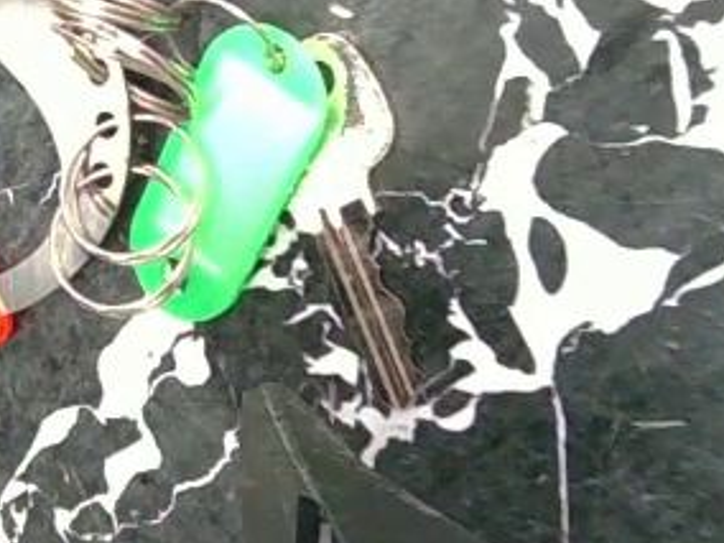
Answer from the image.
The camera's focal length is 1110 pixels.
The distance between the camera and pixel (396,212) comes out to 0.157 metres.
From the lens, pixel (36,39) is about 0.165 metres away.
Pixel (302,335) appears at a camera distance of 0.167 metres.
